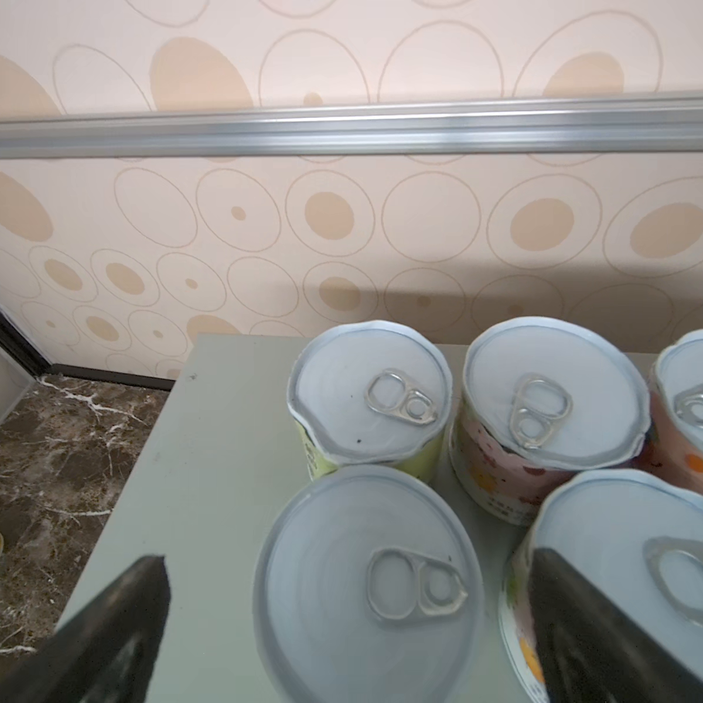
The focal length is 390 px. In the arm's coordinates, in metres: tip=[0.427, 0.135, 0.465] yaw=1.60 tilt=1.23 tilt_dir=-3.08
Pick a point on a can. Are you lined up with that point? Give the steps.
Can: at (364, 584)
Where the gripper would land if lowered straight down: (357, 614)
Gap right in the picture ≈ 0.002 m
Gap up in the picture ≈ 0.008 m
Picture right, in the arm's axes = (cos(yaw), sin(yaw)) = (cos(1.60), sin(1.60)) = (-0.029, 1.000)
Picture up, in the arm's axes = (-sin(yaw), cos(yaw)) = (-1.000, -0.029)
Move = gap right × picture right + gap up × picture up = 0.002 × (-0.029, 1.000) + 0.008 × (-1.000, -0.029) = (-0.008, 0.002) m
Target = tip + move = (0.427, 0.135) + (-0.008, 0.002) = (0.419, 0.137) m
Distance to move = √((-0.008)² + 0.002²) = 0.008 m
Lined up (within 0.02 m)? 0.008 < 0.02, so yes
